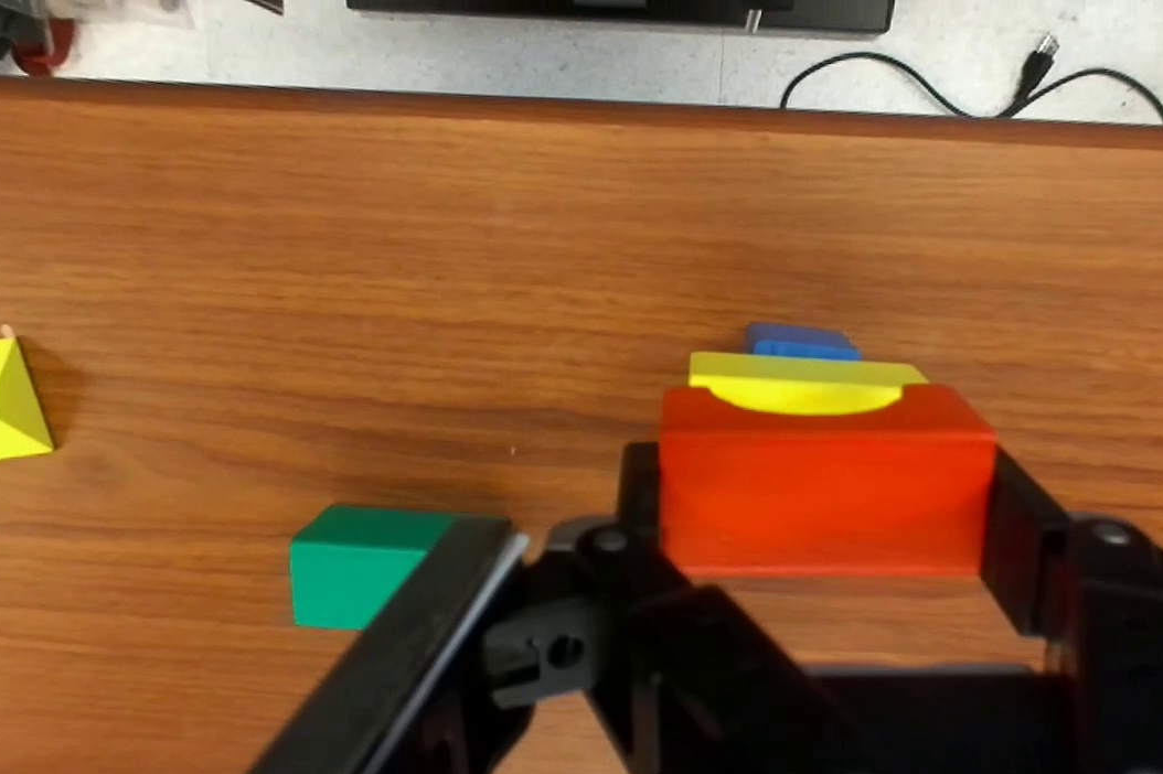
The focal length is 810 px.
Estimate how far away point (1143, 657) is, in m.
0.089
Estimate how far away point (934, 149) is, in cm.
24.5
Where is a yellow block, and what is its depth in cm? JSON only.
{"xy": [807, 382], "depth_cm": 17.9}
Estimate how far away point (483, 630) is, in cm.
10.2
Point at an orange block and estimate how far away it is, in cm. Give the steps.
Pixel: (825, 502)
Edges: (828, 415), (828, 576)
Apparent size = 576 - 415 = 161 px
Actual size ≈ 3.2 cm
Distance from the camera = focal length × actual size / apparent size = 810 × 3.2 / 161 = 16.1 cm
